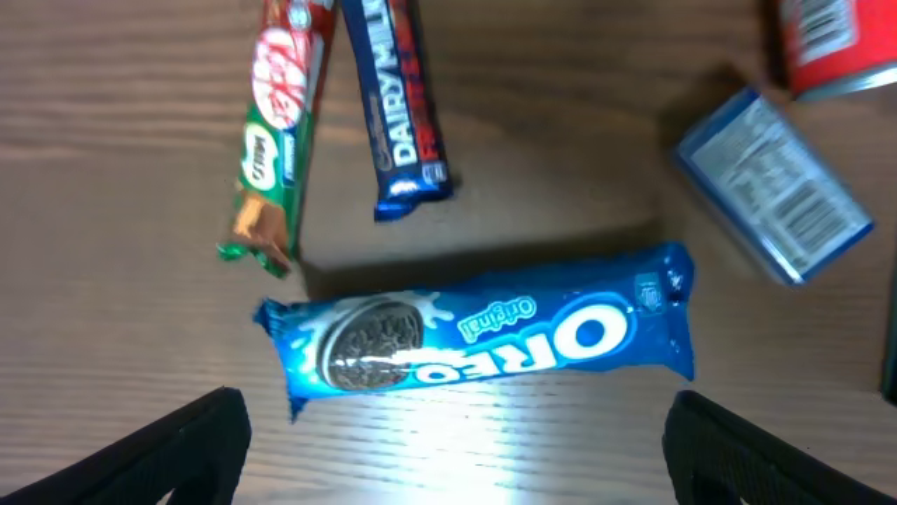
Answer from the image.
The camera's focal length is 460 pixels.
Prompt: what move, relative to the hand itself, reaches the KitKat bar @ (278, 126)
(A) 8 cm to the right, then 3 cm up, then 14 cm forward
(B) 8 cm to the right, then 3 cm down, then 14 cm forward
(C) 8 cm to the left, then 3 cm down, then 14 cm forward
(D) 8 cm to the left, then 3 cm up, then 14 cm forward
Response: (D) 8 cm to the left, then 3 cm up, then 14 cm forward

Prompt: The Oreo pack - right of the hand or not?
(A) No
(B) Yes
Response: (B) Yes

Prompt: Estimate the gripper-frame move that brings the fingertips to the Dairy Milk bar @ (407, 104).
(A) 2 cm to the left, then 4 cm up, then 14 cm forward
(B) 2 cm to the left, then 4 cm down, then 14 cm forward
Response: (A) 2 cm to the left, then 4 cm up, then 14 cm forward

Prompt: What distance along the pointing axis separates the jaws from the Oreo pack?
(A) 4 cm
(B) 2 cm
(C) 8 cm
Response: (C) 8 cm

